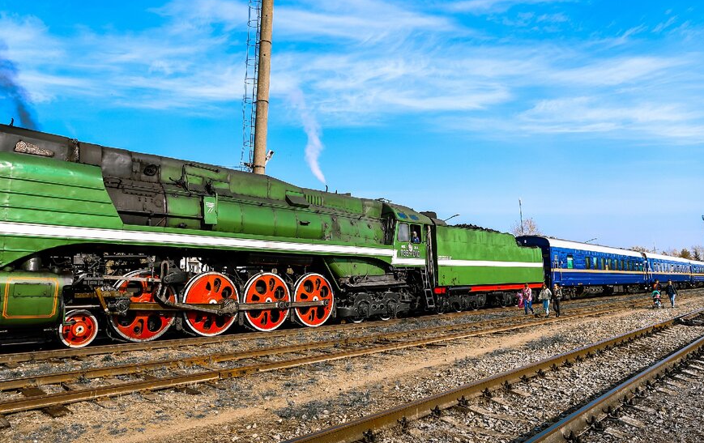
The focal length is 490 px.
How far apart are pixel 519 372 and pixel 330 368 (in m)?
2.97

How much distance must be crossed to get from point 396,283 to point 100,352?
31.2ft

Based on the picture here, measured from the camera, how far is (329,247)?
44.4 feet

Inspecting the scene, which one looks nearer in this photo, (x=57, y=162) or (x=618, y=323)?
(x=57, y=162)

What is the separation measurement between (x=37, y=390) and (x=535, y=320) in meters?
14.5

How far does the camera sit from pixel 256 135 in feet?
75.2

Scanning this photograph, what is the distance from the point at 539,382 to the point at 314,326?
6.94m

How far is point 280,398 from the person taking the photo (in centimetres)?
651

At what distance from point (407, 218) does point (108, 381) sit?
11474mm

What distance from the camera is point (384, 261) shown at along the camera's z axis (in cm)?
1576

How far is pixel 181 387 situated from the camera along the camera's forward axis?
22.2 feet

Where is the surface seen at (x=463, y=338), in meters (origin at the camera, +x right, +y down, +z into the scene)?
(2.67, 2.81, 12.09)

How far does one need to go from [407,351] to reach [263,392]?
4.08 metres

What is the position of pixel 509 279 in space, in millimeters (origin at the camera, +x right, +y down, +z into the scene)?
(7116, 2592, 22795)

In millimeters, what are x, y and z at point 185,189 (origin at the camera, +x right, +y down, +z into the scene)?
(-3771, -735, 10928)

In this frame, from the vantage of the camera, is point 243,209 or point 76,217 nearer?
point 76,217

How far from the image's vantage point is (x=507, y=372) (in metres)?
7.47

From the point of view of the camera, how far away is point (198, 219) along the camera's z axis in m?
10.8

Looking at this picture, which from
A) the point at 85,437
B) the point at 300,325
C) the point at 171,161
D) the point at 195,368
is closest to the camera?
the point at 85,437

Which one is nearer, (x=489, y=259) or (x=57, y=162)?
(x=57, y=162)

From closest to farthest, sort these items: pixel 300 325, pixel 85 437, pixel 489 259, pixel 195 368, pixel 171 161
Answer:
pixel 85 437 → pixel 195 368 → pixel 171 161 → pixel 300 325 → pixel 489 259

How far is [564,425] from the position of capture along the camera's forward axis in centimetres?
512

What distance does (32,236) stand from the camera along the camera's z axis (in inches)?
323
